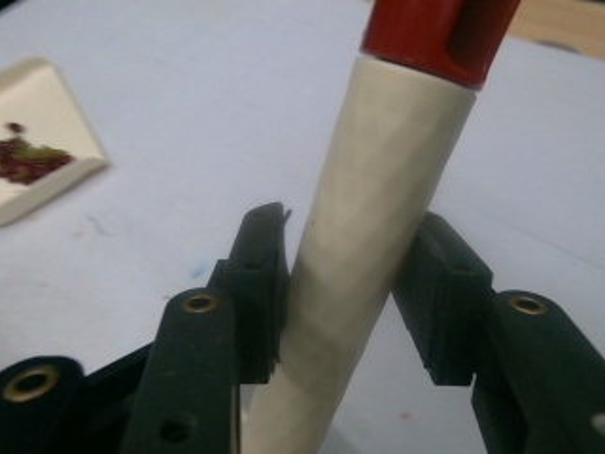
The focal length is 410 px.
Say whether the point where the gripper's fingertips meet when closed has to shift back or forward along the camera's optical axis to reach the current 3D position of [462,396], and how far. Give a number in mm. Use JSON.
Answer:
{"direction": "forward", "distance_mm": 66}

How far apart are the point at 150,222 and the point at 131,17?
0.271m

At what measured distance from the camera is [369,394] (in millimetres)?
183

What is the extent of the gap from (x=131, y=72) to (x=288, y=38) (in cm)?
14.1

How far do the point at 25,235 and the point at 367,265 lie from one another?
0.274 meters

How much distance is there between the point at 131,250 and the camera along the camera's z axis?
0.824 ft

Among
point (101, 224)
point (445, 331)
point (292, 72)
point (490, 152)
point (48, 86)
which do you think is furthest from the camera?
point (48, 86)

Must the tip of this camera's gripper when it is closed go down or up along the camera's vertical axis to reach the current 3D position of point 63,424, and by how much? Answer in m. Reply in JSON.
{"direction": "down", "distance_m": 0.017}

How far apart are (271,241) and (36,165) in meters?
0.293

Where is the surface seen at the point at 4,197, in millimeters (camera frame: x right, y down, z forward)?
(-217, -21, 300)

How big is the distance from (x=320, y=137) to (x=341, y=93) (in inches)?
1.75

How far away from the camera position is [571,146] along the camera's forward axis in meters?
0.235

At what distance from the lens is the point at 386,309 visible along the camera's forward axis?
20.2cm

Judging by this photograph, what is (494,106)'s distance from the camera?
0.263 metres

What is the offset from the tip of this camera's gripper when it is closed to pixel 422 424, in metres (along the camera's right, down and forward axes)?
(0.041, 0.076, 0.061)

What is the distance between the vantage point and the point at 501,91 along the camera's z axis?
269 millimetres

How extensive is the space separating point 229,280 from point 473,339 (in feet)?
0.154

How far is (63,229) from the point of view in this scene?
0.271 meters

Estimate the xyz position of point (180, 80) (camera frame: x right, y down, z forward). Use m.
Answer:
(-0.101, -0.122, 0.341)

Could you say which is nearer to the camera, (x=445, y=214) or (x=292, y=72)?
(x=445, y=214)

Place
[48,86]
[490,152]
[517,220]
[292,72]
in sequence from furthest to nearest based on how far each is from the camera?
[48,86], [292,72], [490,152], [517,220]

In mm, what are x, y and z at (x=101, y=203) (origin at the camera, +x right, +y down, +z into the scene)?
(-136, -16, 278)

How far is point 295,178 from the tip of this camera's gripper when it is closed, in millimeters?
153

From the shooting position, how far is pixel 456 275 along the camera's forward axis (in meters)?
0.073

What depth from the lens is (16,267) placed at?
26.0cm

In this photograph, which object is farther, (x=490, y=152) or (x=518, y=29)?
(x=518, y=29)

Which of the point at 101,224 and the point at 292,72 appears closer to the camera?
the point at 101,224
